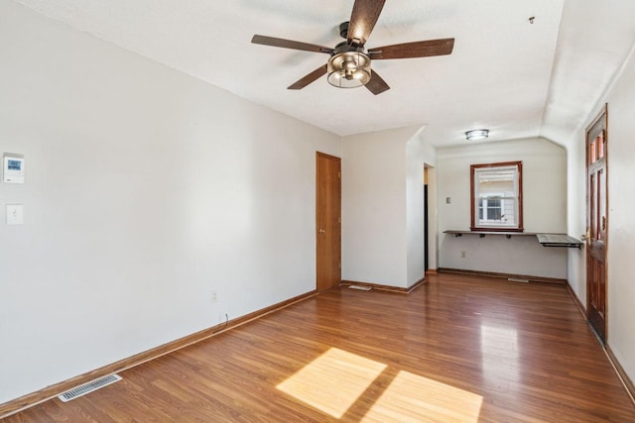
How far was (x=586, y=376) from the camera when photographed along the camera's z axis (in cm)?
243

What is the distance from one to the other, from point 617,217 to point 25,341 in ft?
14.3

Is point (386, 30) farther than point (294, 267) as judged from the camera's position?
No

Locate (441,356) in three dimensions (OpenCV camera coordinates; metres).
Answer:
(1.07, 1.26, 2.79)

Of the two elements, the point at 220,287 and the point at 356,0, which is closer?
the point at 356,0

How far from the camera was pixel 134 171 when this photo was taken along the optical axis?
105 inches

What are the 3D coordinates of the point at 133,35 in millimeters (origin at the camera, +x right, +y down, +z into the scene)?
(-1380, -1324, 2404)

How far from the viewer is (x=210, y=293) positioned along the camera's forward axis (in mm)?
3307

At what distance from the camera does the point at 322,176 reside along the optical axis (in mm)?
5086

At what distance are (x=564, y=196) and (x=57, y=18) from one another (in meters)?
7.03

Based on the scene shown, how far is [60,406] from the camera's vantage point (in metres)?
2.08

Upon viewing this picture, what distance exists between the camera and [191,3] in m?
2.03

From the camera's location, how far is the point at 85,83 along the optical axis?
7.84ft

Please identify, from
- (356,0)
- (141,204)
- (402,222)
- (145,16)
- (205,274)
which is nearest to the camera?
(356,0)

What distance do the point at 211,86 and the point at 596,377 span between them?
417 centimetres

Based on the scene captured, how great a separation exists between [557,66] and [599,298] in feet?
7.56

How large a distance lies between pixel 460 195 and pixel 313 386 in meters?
5.27

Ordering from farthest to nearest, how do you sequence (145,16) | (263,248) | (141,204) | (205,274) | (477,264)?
1. (477,264)
2. (263,248)
3. (205,274)
4. (141,204)
5. (145,16)

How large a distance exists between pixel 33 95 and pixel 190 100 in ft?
3.95

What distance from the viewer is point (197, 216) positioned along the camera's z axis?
3170mm

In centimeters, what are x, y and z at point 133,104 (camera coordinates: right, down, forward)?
(-153, -89, 267)

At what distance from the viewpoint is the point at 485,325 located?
3.55 meters

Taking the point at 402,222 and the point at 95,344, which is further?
the point at 402,222
